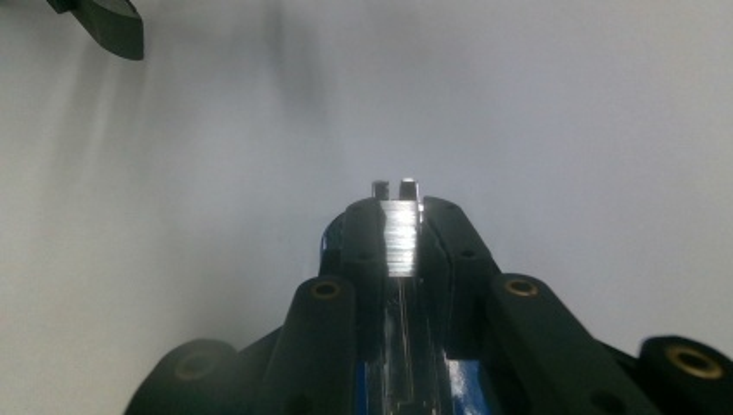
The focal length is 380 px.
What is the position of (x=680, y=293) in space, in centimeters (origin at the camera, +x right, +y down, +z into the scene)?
(11.9, 3.3, 14.1)

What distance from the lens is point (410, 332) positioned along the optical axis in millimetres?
87

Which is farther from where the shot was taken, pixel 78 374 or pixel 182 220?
pixel 182 220

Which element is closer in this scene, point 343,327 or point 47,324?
point 343,327

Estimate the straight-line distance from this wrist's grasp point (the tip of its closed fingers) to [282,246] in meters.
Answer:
0.065

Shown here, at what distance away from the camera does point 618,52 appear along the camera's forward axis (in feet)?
0.672

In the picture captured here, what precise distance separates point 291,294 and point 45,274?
0.351 feet

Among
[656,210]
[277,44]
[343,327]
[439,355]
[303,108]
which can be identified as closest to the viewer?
[343,327]

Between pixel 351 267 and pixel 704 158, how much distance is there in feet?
0.608

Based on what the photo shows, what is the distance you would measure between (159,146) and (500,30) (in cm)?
19.9

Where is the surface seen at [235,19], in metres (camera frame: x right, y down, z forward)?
(-0.082, -0.119, 0.237)

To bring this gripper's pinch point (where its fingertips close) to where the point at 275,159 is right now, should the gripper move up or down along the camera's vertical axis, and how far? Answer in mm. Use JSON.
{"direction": "up", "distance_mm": 29}

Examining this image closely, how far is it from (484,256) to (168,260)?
0.447 feet

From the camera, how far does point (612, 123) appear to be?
18.1 cm

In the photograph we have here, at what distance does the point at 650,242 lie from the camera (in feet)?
0.497

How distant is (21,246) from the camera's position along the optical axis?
165mm

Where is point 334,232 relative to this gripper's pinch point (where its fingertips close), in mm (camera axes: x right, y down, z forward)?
(-19, 2, 13)

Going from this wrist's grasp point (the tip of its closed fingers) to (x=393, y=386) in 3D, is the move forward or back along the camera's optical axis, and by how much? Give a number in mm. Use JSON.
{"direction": "back", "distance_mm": 29}

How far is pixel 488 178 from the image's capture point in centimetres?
17.0

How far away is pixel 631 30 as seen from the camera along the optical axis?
213 millimetres

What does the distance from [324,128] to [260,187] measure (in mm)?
44

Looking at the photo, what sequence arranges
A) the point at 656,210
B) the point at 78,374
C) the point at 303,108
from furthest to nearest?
the point at 303,108, the point at 656,210, the point at 78,374

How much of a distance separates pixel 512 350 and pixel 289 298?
0.343 ft

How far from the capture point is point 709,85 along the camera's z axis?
0.622 feet

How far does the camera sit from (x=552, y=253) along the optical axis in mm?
152

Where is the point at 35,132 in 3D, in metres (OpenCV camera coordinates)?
(-0.176, -0.040, 0.198)

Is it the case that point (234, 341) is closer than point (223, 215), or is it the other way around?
point (234, 341)
